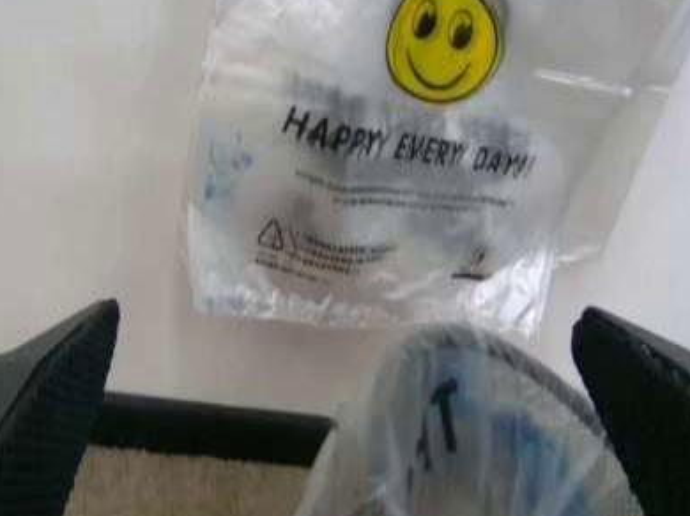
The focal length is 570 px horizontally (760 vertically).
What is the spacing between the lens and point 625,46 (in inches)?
17.54

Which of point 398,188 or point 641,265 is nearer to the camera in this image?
point 398,188

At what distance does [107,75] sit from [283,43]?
0.132 metres

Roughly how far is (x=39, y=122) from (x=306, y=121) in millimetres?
191

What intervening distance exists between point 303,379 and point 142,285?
170 millimetres

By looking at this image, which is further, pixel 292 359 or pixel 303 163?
pixel 292 359

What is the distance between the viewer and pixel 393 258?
43.6 centimetres

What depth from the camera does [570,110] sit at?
0.468m

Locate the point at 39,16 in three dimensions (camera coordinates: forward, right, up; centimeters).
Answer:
(36.7, -19.8, 11.7)

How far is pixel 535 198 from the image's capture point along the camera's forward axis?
496mm

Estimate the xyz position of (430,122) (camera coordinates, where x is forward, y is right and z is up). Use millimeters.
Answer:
(418, 60, 71)

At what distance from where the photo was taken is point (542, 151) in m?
0.480

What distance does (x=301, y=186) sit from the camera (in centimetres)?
38.4

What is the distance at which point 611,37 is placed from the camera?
0.441 metres

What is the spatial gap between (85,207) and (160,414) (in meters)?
0.175

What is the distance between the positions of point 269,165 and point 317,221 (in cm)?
4.4

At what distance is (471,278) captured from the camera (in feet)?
1.622

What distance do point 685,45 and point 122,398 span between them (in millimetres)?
509

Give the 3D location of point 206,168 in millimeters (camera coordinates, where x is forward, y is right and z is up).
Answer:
(373, -90, 43)

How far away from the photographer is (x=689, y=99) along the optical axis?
0.514 m
